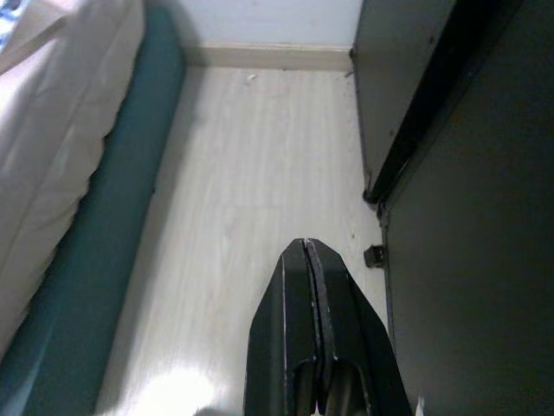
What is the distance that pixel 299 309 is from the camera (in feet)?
0.246

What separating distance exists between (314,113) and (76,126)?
0.582 meters

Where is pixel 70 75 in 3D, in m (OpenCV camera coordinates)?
(-0.315, -0.192, 0.532)

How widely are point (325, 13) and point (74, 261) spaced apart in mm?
781

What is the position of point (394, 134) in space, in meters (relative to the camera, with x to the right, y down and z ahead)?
(0.183, -0.105, 0.550)

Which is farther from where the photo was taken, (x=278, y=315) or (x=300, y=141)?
(x=300, y=141)

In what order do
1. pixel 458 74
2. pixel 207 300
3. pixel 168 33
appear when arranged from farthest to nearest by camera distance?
1. pixel 168 33
2. pixel 207 300
3. pixel 458 74

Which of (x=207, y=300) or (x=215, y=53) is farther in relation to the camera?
(x=215, y=53)

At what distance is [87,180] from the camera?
1.874 ft

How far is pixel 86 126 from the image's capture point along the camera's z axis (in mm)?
567

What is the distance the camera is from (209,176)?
2.763ft

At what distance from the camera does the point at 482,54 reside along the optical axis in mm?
358

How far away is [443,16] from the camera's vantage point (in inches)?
14.74

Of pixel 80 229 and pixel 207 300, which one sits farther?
pixel 207 300

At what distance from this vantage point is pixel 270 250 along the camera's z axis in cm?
74.1

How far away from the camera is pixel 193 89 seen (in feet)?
3.235

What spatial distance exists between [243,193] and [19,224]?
450mm

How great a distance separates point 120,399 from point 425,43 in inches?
28.20

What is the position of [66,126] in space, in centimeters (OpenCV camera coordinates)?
(-31.7, -11.2, 52.3)

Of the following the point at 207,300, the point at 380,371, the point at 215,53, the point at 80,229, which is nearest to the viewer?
the point at 380,371

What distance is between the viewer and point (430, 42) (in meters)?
0.407

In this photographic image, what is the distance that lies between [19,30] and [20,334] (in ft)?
1.316

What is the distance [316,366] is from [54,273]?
21.86 inches
